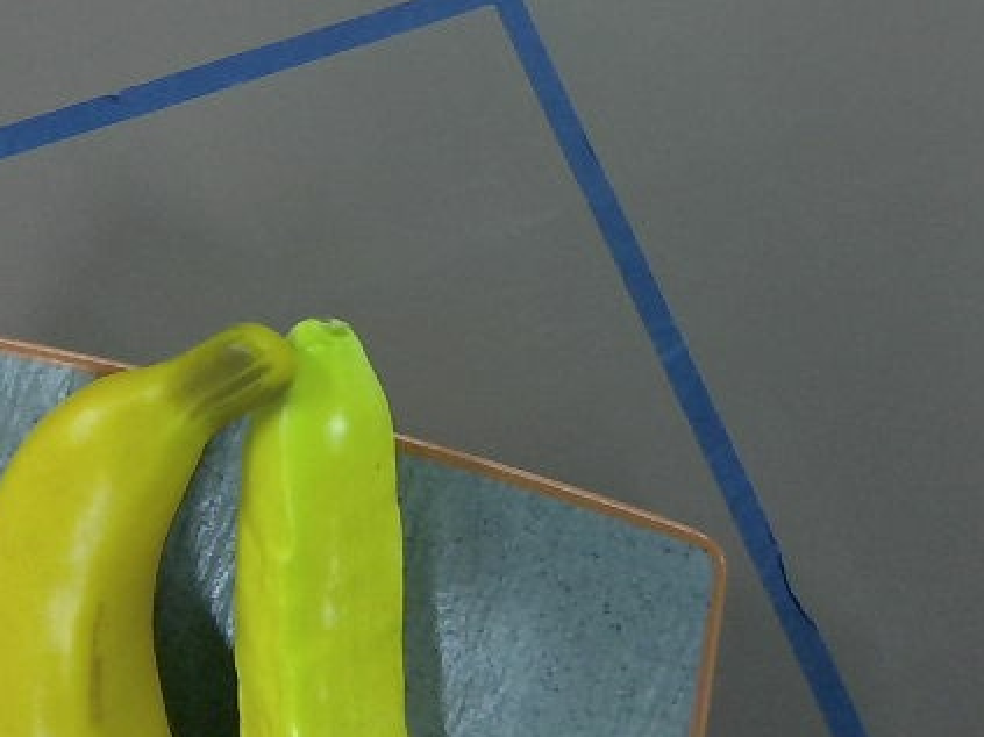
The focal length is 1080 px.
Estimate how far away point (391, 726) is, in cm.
24.4
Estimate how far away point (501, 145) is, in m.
0.360
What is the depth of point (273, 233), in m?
0.340
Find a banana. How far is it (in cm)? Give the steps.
Position in the image: (317, 580)
Edges: (238, 553), (401, 547)
Apparent size = sqrt((401 - 238)^2 + (553 - 547)^2) = 163 px
True size: about 3.6 cm
Depth = focal length * true size / apparent size = 1080 * 3.6 / 163 = 23.9 cm
